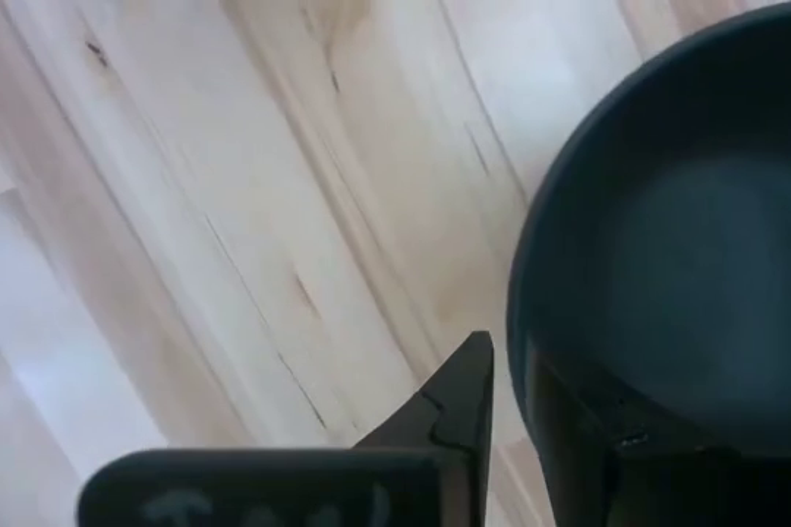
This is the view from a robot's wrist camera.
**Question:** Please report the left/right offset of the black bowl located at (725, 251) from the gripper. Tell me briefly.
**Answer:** Roughly 85 mm right.

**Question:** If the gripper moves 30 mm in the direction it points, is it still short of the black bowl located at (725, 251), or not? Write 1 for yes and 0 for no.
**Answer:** 1

